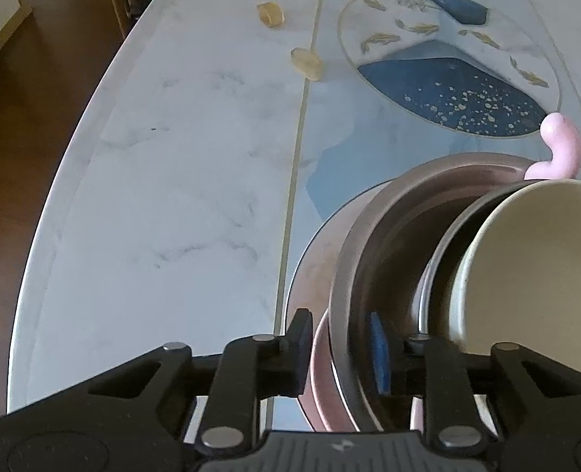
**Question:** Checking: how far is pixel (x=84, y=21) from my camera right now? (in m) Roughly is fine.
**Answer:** around 1.54 m

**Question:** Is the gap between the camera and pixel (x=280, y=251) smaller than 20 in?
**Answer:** yep

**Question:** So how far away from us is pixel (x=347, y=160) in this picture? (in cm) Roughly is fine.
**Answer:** around 29 cm

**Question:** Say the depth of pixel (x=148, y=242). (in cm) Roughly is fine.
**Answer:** around 26 cm

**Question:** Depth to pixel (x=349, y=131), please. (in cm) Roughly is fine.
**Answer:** around 30 cm

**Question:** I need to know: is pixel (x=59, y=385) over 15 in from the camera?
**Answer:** nope

